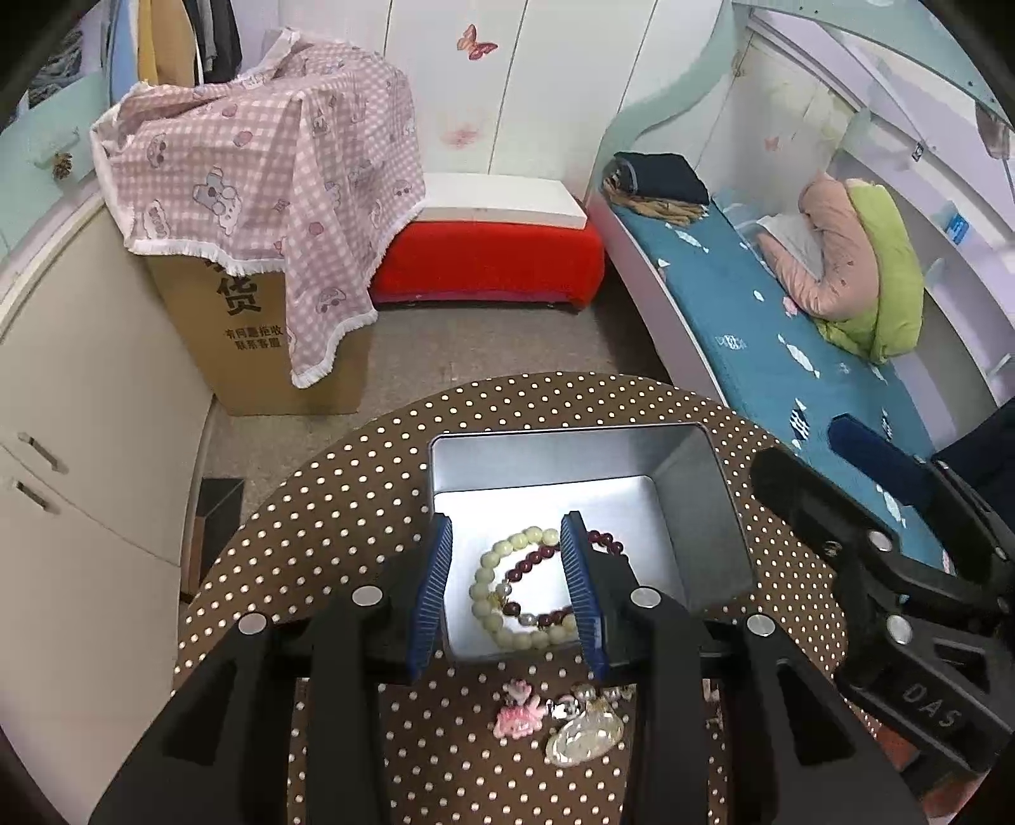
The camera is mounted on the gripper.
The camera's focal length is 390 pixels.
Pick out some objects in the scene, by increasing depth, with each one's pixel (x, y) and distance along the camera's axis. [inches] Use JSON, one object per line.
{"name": "pink flower charm", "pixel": [516, 722], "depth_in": 6.0}
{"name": "clear oval pendant", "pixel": [591, 734], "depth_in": 6.1}
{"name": "dark red bead bracelet", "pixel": [606, 541], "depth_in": 8.7}
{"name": "silver metal tray", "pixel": [661, 490], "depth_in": 9.6}
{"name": "cardboard box", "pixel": [233, 329], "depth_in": 28.6}
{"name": "dark folded clothing", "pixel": [667, 176], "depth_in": 41.0}
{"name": "white flat box", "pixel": [450, 197], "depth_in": 41.7}
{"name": "red stool", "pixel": [462, 260], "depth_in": 44.4}

